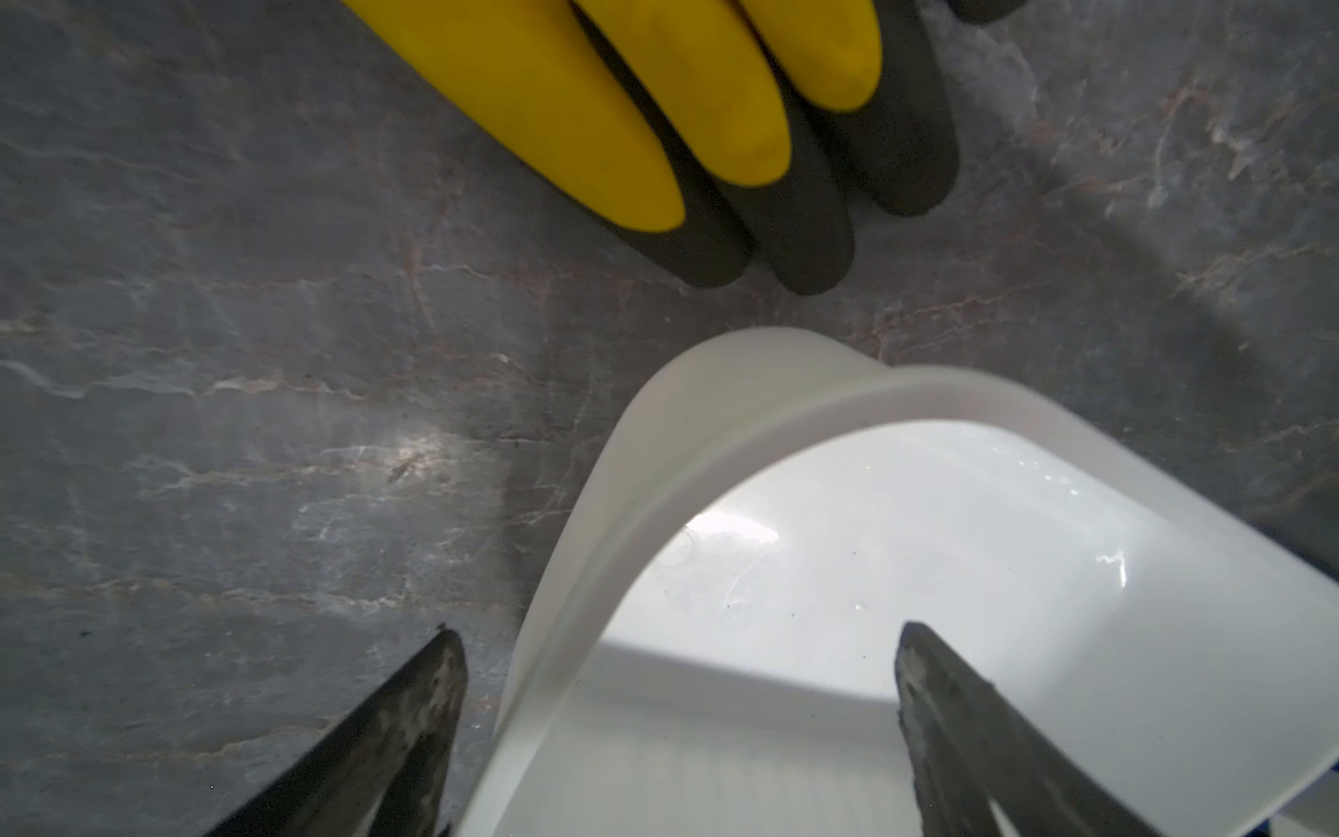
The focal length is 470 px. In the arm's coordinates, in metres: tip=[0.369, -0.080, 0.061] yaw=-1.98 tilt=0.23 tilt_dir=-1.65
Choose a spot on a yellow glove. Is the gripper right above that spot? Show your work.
Yellow glove: at (639, 97)
Going straight down, the gripper lands at: (640, 525)
Error right in the image ≈ 0.000 m
Error up in the image ≈ 0.099 m
Image right, in the arm's axes = (cos(yaw), sin(yaw)) = (cos(-1.98), sin(-1.98)) = (-0.398, -0.917)
Image up, in the arm's axes = (-sin(yaw), cos(yaw)) = (0.917, -0.398)
Move = error right × image right + error up × image up = 0.000 × (-0.398, -0.917) + 0.099 × (0.917, -0.398) = (0.091, -0.039) m
Target = tip + move = (0.369, -0.080) + (0.091, -0.039) = (0.460, -0.119) m
Length of the move = √(0.091² + (-0.039)²) = 0.099 m
Lined up (within 0.02 m)? 0.099 ≥ 0.02, so no
